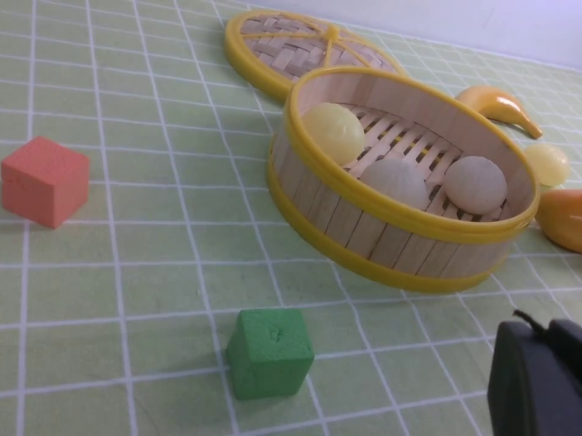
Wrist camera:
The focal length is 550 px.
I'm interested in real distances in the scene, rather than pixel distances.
The spot at x=8, y=57 and the spot at x=436, y=225 sit about 14.4 inches from each other.
The distance from the camera to the spot at x=4, y=335 is 10.9 inches.
Measured from the camera, the spot at x=137, y=225 is 14.2 inches away.
Of the two, the spot at x=177, y=299 and the spot at x=8, y=57, the farther is the spot at x=8, y=57.
The photo places the spot at x=436, y=225 at a depth of 14.0 inches.
From the viewpoint of this photo, the spot at x=334, y=330 is 13.5 inches away.
